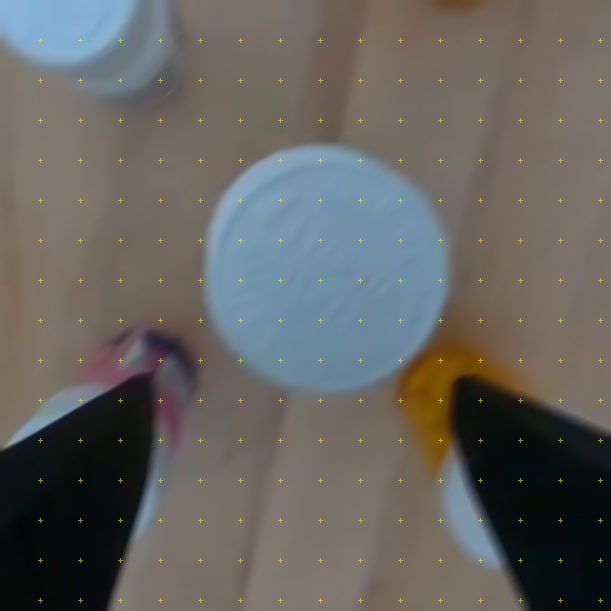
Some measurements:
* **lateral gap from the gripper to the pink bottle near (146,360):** left 4.8 centimetres
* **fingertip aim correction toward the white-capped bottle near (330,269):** right 0.3 centimetres, then up 2.7 centimetres
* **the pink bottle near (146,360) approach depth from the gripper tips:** 6.3 centimetres
